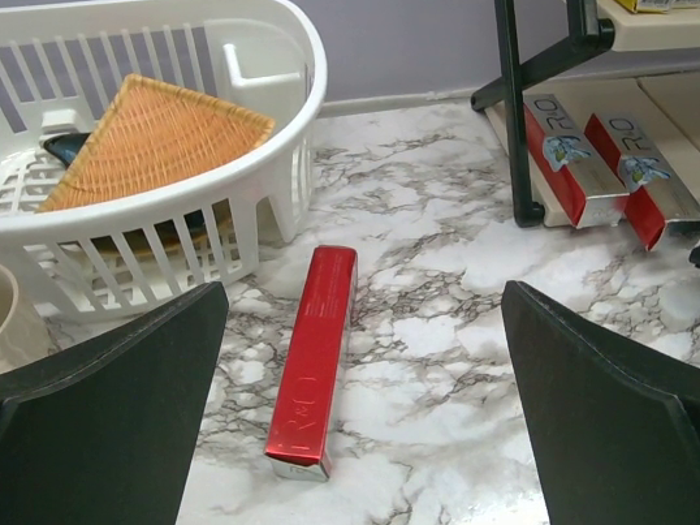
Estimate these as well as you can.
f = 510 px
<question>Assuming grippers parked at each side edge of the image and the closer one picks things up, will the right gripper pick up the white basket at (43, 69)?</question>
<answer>no</answer>
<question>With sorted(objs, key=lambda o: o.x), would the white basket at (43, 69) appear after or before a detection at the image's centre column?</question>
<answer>before</answer>
